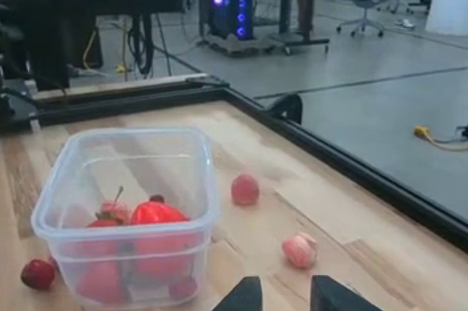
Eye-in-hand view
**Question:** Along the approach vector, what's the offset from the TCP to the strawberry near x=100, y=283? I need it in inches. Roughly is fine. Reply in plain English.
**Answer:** Moving straight along its axis, the tool tip reaches the level of the strawberry near x=100, y=283 after 7 inches.

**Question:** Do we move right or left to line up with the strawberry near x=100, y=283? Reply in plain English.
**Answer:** From the hand's current position, the strawberry near x=100, y=283 is to the left.

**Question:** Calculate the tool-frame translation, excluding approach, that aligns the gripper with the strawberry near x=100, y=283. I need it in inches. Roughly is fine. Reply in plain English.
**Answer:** In the gripper's own frame, pointing the fingers straight at the strawberry near x=100, y=283 calls for a shift of 4 inches to the left and 4 inches down.

